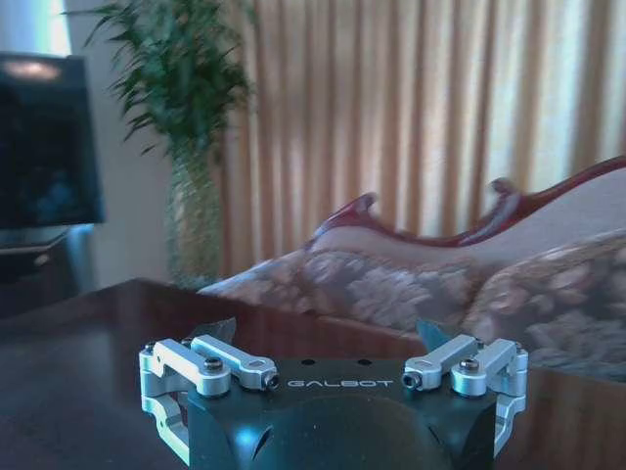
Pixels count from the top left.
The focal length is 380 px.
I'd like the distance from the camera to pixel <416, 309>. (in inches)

57.1 in.

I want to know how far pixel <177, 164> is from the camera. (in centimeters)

209.4 cm.

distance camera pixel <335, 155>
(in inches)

95.9 in.

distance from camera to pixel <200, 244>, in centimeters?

220.2 cm.

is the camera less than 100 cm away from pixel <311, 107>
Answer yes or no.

No.

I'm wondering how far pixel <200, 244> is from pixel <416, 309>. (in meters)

1.300 m.

